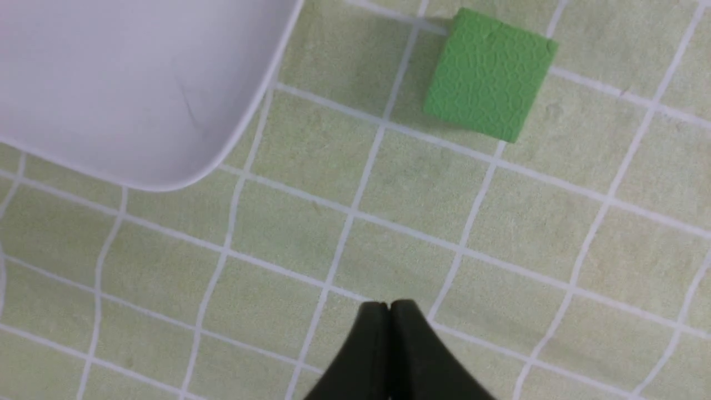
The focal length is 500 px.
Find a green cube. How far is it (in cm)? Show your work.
Location: (497, 57)
Edge pixels: (470, 129), (508, 25)
Size in pixels = sqrt((508 - 470)^2 + (129 - 25)^2) = 111 px
Actual size ≈ 3.4 cm
Depth = focal length * actual size / size in pixels = 500 * 3.4 / 111 = 15.3 cm
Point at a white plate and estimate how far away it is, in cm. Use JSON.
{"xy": [134, 75], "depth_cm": 20.5}
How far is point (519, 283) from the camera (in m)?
0.21
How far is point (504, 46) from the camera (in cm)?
16.3
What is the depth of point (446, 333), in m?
0.22
